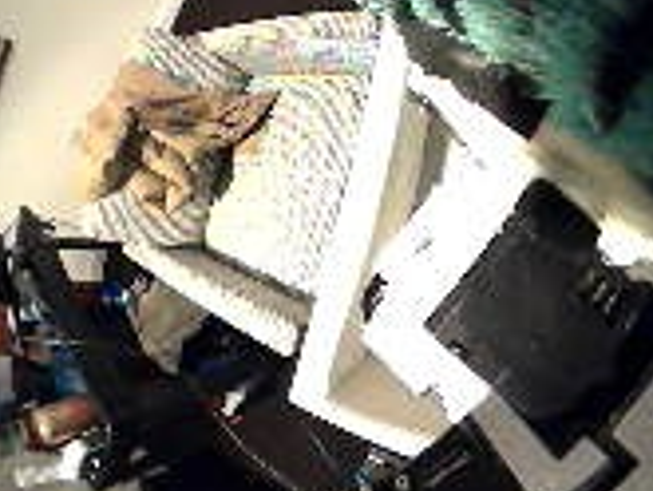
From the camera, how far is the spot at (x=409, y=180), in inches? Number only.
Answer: 11.3
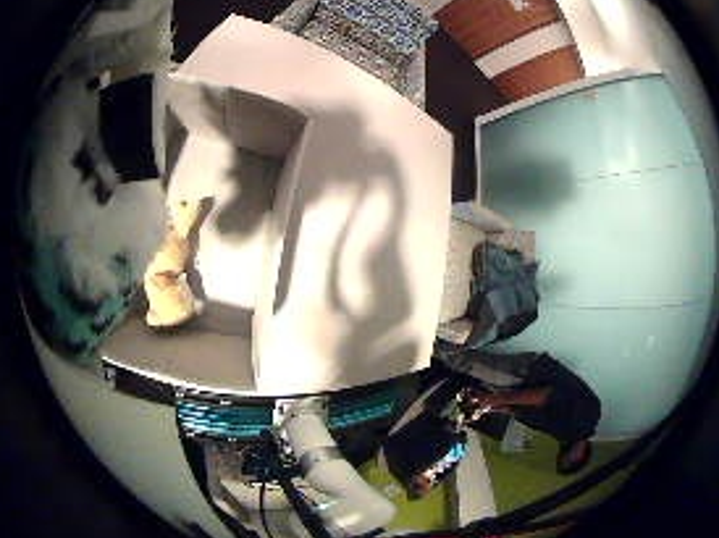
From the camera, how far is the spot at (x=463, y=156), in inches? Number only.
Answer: 75.1
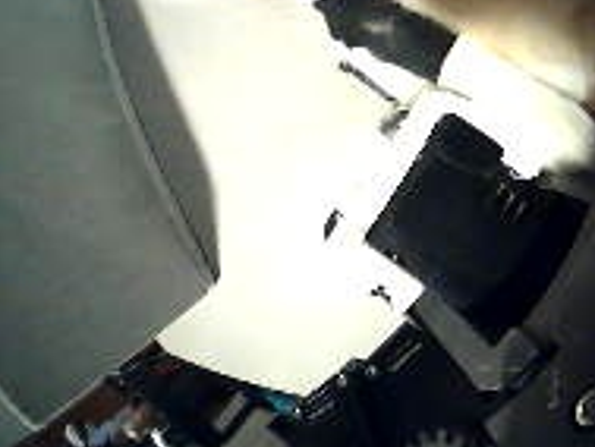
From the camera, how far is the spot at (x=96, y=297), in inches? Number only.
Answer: 4.2
